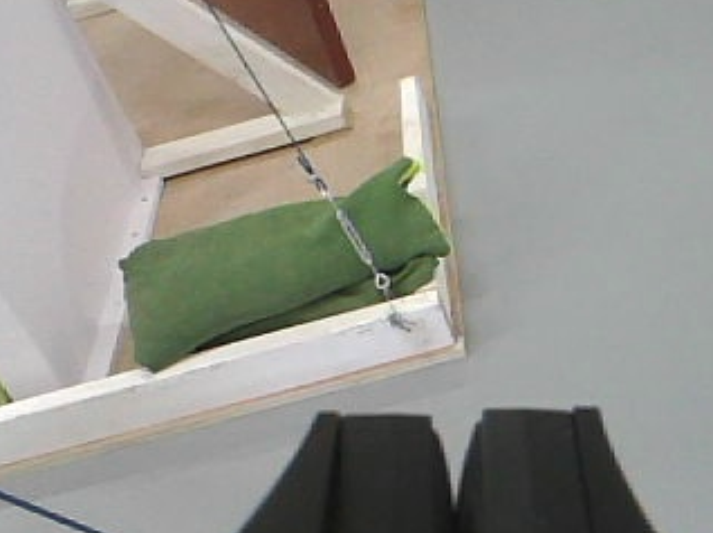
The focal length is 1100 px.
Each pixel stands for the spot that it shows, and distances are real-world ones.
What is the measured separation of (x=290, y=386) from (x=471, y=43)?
94.9 cm

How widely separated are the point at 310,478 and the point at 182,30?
188.4cm

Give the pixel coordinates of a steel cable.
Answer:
(272, 108)

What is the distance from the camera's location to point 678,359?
4.330 feet

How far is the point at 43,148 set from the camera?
67.21 inches

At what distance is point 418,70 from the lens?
2.10 meters

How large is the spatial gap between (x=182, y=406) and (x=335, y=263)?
0.936ft

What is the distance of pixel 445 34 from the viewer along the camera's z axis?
2216 mm

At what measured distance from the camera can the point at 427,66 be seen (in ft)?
6.94

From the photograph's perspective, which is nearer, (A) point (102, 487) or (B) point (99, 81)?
(A) point (102, 487)

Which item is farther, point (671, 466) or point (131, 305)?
point (131, 305)

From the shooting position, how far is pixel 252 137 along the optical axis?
6.643 feet

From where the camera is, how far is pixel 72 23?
1.93 meters

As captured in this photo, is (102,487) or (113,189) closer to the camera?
(102,487)

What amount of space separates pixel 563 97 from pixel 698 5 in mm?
343

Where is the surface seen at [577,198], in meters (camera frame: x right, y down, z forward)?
(0.333, -0.103, 1.643)

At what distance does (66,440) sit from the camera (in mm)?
1550

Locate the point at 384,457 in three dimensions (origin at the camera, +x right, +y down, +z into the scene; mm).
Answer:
(3, 22, 127)
